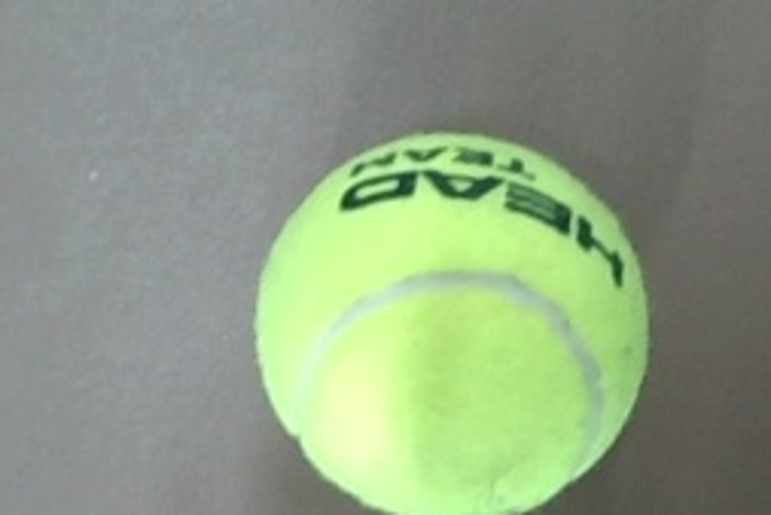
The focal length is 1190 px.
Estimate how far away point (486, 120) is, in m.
0.22
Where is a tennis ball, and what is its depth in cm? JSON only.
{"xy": [455, 294], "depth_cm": 17.4}
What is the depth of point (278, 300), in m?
0.19
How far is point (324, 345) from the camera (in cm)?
18.1
